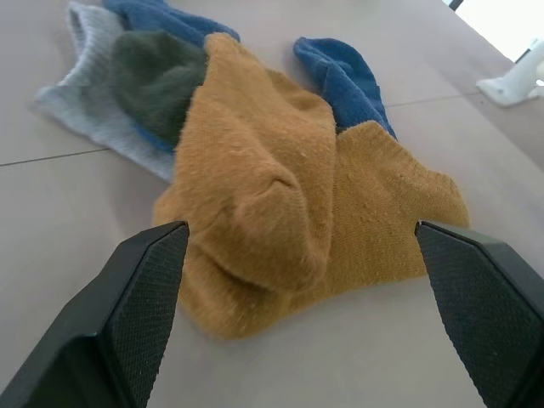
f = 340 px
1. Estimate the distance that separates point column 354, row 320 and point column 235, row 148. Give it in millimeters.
98 mm
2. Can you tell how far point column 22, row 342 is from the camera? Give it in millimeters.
103 mm
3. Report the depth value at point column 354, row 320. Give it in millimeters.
157 mm
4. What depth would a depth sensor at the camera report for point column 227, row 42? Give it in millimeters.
187 mm
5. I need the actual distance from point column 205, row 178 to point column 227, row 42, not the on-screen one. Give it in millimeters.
109 mm
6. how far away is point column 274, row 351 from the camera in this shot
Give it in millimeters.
132 mm
